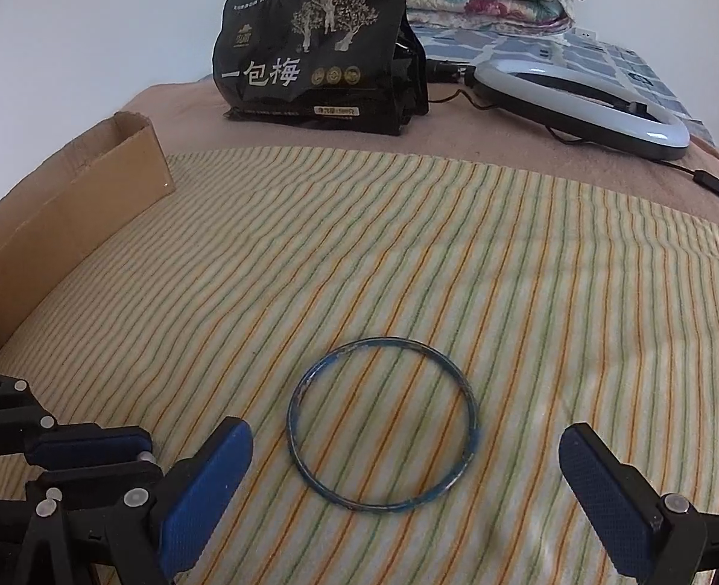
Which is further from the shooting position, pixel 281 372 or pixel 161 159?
pixel 161 159

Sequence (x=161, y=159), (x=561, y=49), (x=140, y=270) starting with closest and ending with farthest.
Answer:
(x=140, y=270), (x=161, y=159), (x=561, y=49)

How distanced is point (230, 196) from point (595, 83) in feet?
1.536

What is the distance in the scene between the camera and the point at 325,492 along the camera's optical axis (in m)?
0.113

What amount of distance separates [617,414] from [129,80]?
0.870 meters

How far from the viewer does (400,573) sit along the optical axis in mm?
93

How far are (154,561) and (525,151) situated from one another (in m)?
0.312

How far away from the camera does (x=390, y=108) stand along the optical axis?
27.8 cm

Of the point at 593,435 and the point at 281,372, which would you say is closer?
the point at 593,435

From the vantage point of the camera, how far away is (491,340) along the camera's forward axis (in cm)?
14.6

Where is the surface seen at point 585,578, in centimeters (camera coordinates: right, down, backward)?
(7.1, 9.4, -7.7)

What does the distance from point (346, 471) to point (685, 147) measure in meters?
0.394

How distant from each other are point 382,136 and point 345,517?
0.279m

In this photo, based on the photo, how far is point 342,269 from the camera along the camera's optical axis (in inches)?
7.15

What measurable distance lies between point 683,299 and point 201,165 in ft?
1.211

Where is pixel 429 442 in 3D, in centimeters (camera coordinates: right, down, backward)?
(2.4, 5.3, -12.2)

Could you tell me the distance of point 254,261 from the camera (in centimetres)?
19.8

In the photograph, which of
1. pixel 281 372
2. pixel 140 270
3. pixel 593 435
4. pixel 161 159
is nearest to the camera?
pixel 593 435

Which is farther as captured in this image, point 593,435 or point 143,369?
point 143,369

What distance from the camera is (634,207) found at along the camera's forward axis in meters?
0.193

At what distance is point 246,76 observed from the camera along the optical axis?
13.13 inches

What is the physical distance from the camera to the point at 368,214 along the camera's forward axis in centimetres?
21.0

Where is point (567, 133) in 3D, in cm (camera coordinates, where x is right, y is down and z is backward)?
(17.3, -14.0, -26.0)
